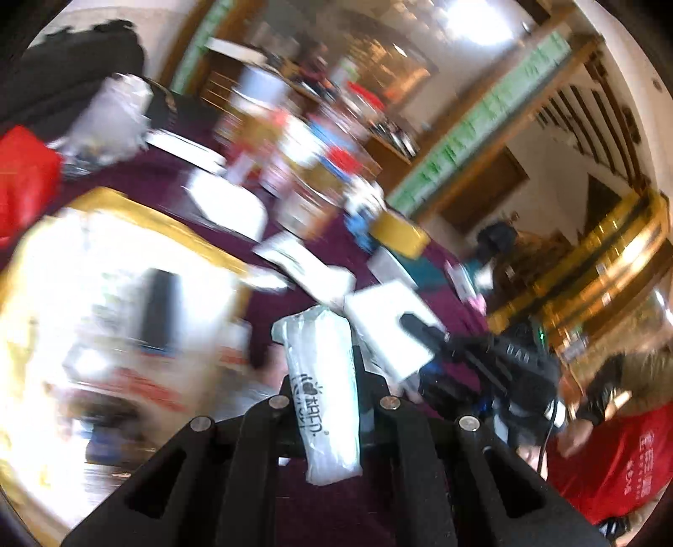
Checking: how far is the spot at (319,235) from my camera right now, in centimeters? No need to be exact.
The camera is 40 cm from the spot at (319,235).
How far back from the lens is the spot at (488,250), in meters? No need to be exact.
Its depth is about 2.69 m.
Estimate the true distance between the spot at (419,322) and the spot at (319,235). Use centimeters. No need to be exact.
~24 cm
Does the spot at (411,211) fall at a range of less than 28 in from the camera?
No.
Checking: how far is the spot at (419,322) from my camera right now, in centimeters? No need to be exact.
21 cm, roughly.
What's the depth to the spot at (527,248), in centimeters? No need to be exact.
Looks like 270 cm.
